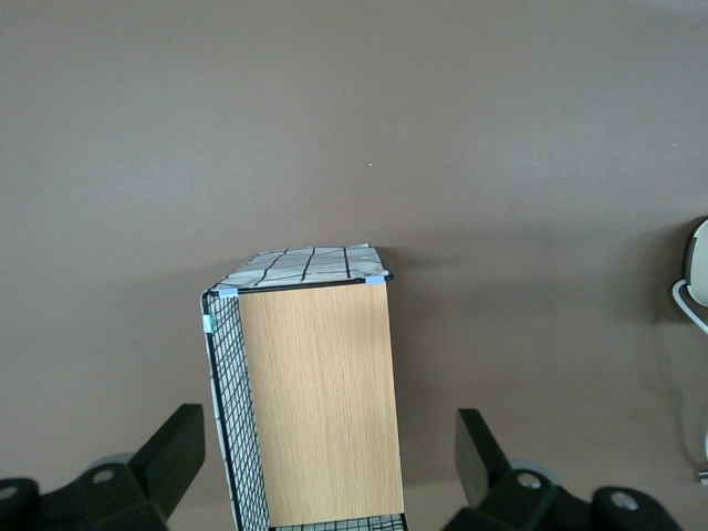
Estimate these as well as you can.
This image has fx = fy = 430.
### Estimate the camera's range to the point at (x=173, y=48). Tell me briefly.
Estimated at 53.5 centimeters.

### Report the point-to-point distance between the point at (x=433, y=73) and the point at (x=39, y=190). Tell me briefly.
Close to 53.4 centimeters.

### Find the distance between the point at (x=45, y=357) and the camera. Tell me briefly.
Around 58.8 centimeters.

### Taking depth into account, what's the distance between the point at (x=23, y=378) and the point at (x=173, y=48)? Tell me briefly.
About 49.1 centimeters apart.

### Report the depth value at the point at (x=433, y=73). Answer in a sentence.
It's 54.7 centimeters away.

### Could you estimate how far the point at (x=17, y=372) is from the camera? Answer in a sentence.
That's 59.0 centimeters.

